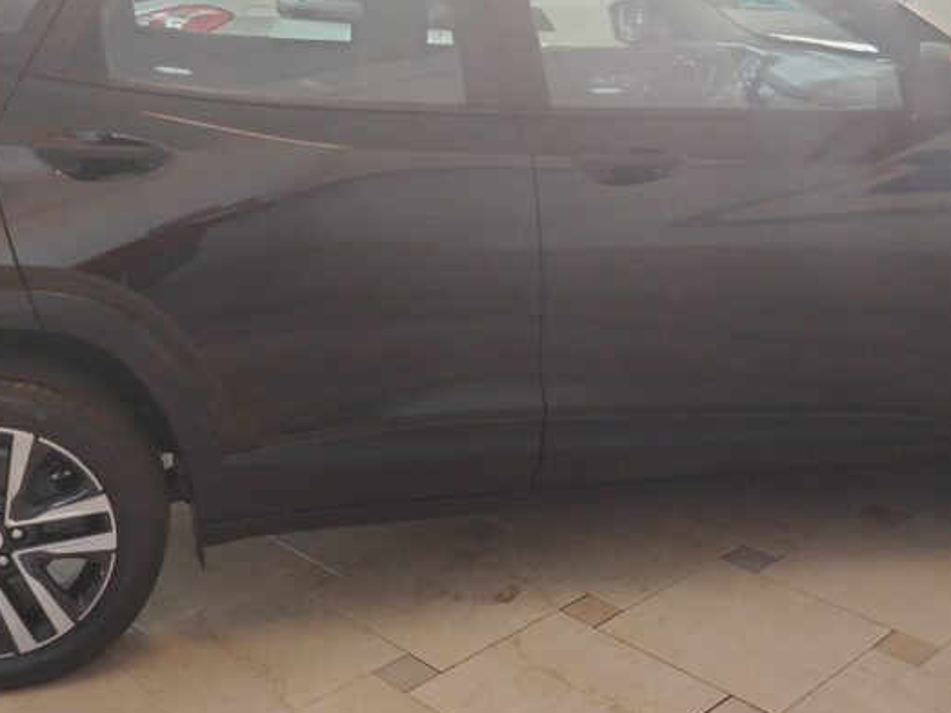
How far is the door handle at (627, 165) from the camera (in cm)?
252.2
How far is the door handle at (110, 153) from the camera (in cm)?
231.6
